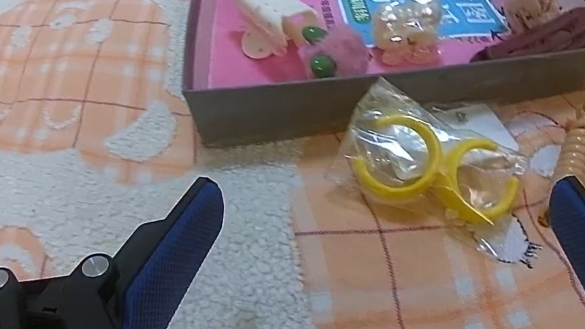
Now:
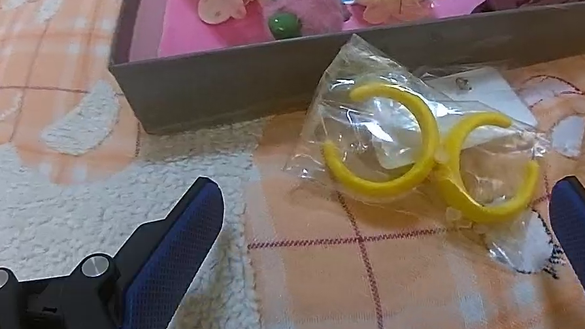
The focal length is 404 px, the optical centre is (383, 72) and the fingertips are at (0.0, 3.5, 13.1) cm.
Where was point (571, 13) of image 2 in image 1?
[554, 61]
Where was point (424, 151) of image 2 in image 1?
[430, 167]
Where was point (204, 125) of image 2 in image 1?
[253, 142]
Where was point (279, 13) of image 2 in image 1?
[318, 56]
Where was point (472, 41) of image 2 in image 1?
[471, 83]
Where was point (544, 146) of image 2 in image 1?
[523, 167]
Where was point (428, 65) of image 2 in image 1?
[435, 101]
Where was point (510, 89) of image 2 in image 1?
[499, 122]
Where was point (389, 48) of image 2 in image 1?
[406, 88]
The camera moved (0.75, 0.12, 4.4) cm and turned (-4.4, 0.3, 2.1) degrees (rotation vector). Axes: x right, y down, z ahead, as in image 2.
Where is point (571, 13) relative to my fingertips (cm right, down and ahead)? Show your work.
In image 1: (554, 61)
Lens distortion: too large to triangulate
Depth by eye: about 17.3 cm
Right of the camera: about 8.8 cm
Down from the camera: about -2.8 cm
From the fingertips = (right, down, depth) - fingertips = (8.8, -2.8, 17.3) - (0.0, 3.5, 13.1) = (8.8, -6.3, 4.2) cm
Between the fingers? no
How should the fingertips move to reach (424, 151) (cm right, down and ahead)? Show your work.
In image 1: (430, 167)
Lens distortion: small
With the camera's turn undone = (430, 167) rotated by (4.4, -0.3, -2.1) degrees = (430, 133)
Parallax in y = 133 - 151 = -18 px
Pixels from centre = 133 - 72 = 61 px
Depth = (focal length * move down - pixels from centre * move ahead) / parallax = (404 * 0.12 - 61 * 4.4) / (-18) = (48.48 - 268.4) / (-18) = -219.92 / (-18) = 12.2 cm
Right of the camera = (x - centre x) * depth / focal length = (424 - 383) * 12.2 / 404 = 1.2 cm
Down from the camera = (y - centre y) * depth / focal length = (151 - 72) * 12.2 / 404 = 2.4 cm
From the fingertips = (right, down, depth) - fingertips = (1.2, 2.4, 12.2) - (0.0, 3.5, 13.1) = (1.2, -1.1, -0.9) cm
Between the fingers? maybe
